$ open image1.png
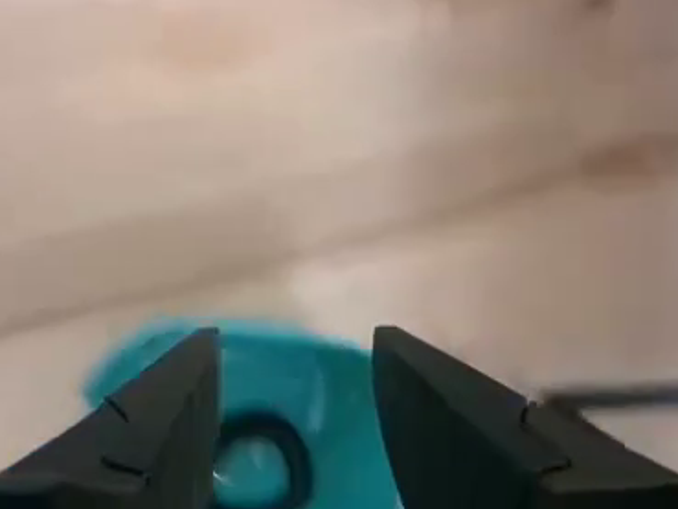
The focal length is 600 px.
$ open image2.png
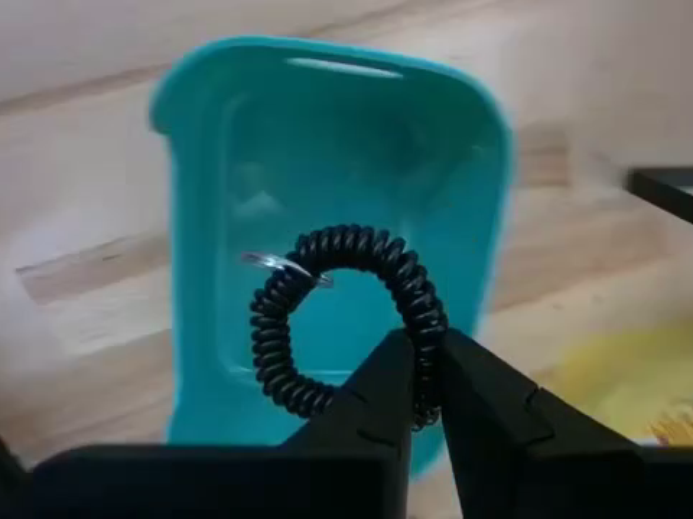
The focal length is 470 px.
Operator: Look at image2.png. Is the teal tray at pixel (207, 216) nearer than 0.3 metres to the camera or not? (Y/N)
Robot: Y
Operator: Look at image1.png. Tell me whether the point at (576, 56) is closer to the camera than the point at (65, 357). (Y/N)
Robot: N
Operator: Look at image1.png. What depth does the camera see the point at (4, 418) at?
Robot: Depth: 0.208 metres.
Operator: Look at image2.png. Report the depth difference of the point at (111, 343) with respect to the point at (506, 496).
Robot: It's 0.145 metres farther away.
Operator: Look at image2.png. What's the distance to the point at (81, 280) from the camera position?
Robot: About 0.195 metres.
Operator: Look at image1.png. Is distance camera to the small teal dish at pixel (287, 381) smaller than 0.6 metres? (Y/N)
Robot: Y
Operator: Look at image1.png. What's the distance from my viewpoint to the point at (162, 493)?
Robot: That's 0.058 metres.
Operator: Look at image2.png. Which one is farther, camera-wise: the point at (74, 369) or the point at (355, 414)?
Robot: The point at (74, 369) lies farther out.
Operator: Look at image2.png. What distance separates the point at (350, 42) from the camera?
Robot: 0.173 metres.
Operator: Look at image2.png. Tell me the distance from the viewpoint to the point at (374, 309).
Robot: 0.210 metres or so.
